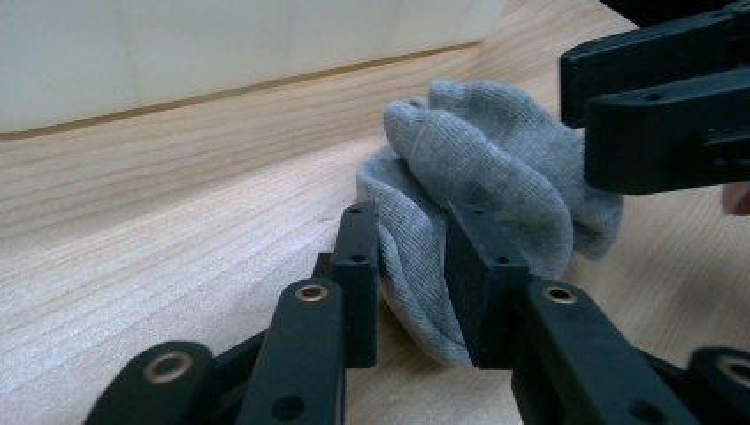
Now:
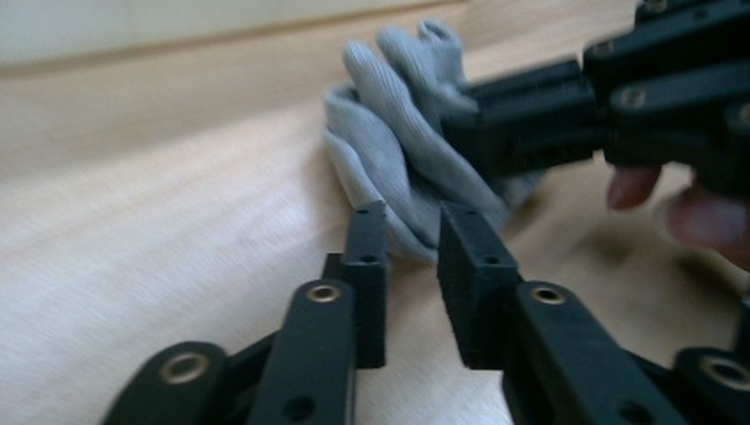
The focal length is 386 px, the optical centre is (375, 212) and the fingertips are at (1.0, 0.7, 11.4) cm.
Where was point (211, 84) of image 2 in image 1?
[214, 139]
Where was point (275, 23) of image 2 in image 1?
[281, 78]
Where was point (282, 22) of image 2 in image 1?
[289, 76]
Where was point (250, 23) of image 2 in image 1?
[256, 76]
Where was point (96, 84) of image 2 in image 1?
[96, 142]
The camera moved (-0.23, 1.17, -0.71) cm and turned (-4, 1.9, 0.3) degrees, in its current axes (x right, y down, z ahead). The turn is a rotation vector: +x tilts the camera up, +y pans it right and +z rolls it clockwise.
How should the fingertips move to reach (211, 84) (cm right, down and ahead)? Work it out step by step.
Match in image 1: (214, 139)
Lens distortion: small
With the camera's turn undone = (214, 139) rotated by (4, -1.9, -0.3) degrees = (196, 110)
Disparity in y = 110 - 84 = 26 px
Pixels from centre = 110 - 212 = -102 px
Depth = (focal length · move down - pixels from centre · move ahead) / disparity = (386 · 1.17 - (-102) · (-0.71)) / 26 = (451.62 - 72.42) / 26 = 379.2 / 26 = 14.6 cm
Right of the camera = (x - centre x) · depth / focal length = (211 - 375) · 14.6 / 386 = -6.2 cm
Down from the camera = (y - centre y) · depth / focal length = (84 - 212) · 14.6 / 386 = -4.8 cm
From the fingertips = (right, down, depth) - fingertips = (-6.2, -4.8, 14.6) - (1.0, 0.7, 11.4) = (-7.2, -5.5, 3.2) cm
Would the fingertips close on that exact spot? no
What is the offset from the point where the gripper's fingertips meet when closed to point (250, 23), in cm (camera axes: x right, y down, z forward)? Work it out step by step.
Match in image 1: (256, 76)
Lens distortion: small
With the camera's turn undone = (256, 76) rotated by (4, -1.9, -0.3) degrees = (237, 44)
Disparity in y = 44 - 23 = 21 px
Pixels from centre = 44 - 212 = -168 px
Depth = (focal length · move down - pixels from centre · move ahead) / disparity = (386 · 1.17 - (-168) · (-0.71)) / 21 = (451.62 - 119.28) / 21 = 332.34 / 21 = 15.8 cm
Right of the camera = (x - centre x) · depth / focal length = (250 - 375) · 15.8 / 386 = -5.1 cm
Down from the camera = (y - centre y) · depth / focal length = (23 - 212) · 15.8 / 386 = -7.7 cm
From the fingertips = (right, down, depth) - fingertips = (-5.1, -7.7, 15.8) - (1.0, 0.7, 11.4) = (-6.1, -8.4, 4.4) cm
Would the fingertips close on that exact spot? no
